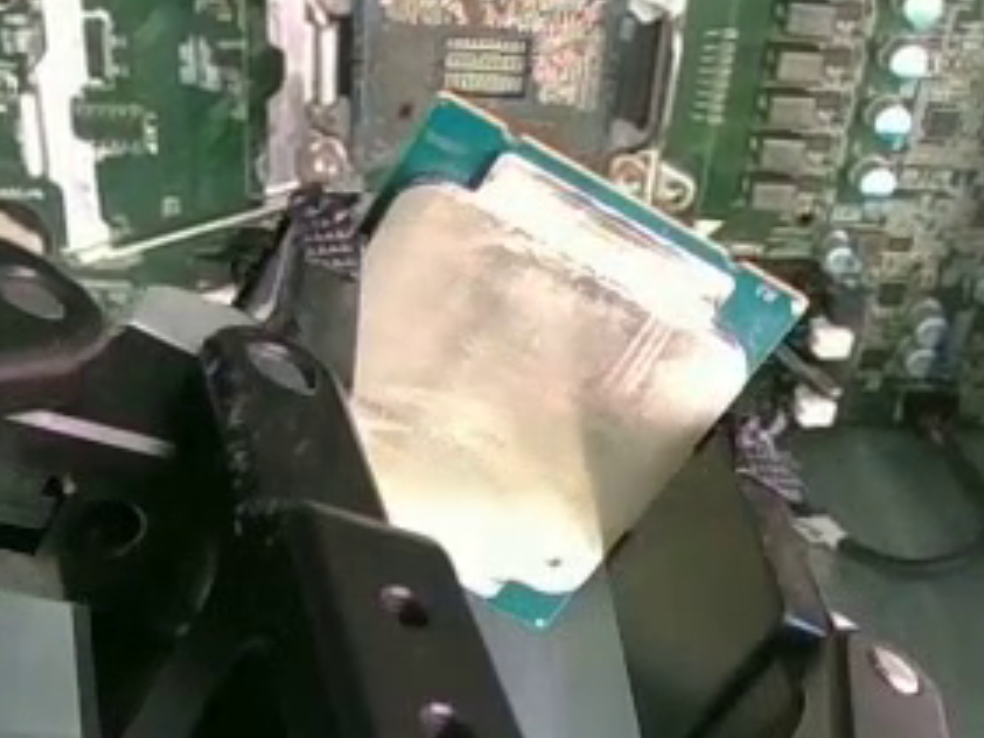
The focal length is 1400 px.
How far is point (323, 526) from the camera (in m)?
0.09
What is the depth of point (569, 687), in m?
0.28
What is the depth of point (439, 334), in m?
0.14
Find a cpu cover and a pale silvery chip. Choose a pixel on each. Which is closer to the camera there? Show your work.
Cpu cover: at (169, 89), depth ≈ 31.6 cm
Pale silvery chip: at (534, 386), depth ≈ 14.6 cm
Compare the depths: 14.6 < 31.6
Answer: pale silvery chip
